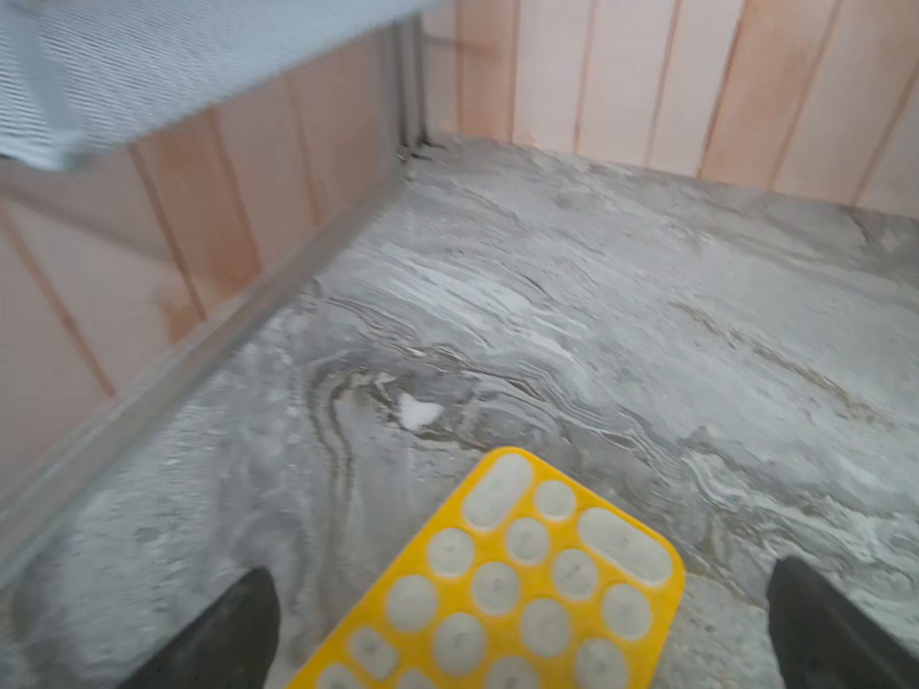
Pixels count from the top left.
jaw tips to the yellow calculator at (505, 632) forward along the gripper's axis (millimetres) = 36
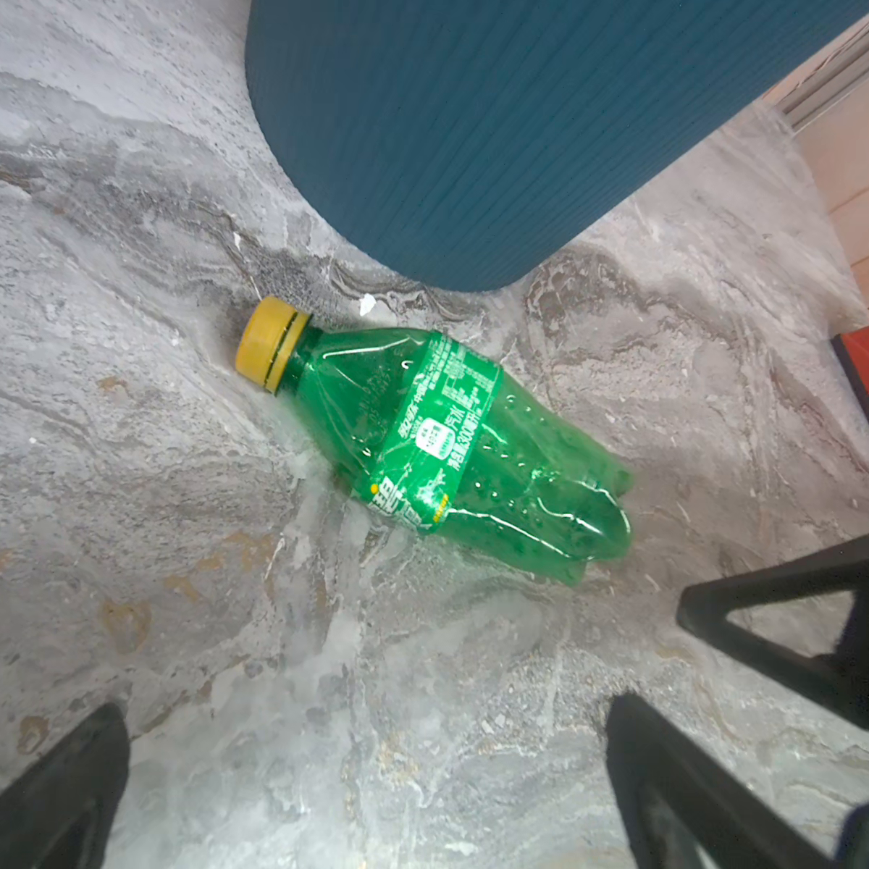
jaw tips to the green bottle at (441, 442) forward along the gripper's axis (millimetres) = 93
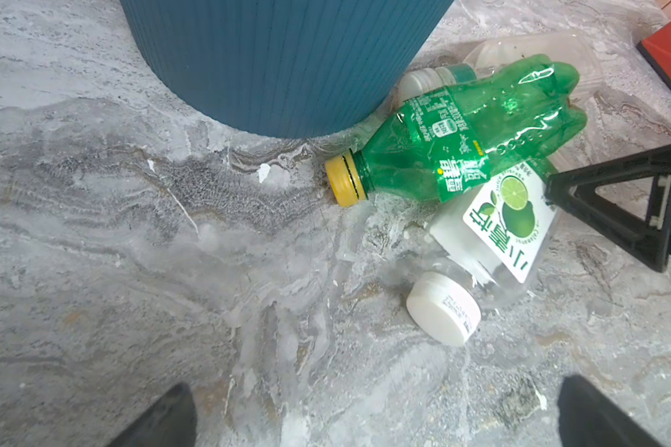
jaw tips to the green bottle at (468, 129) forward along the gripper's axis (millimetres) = 153
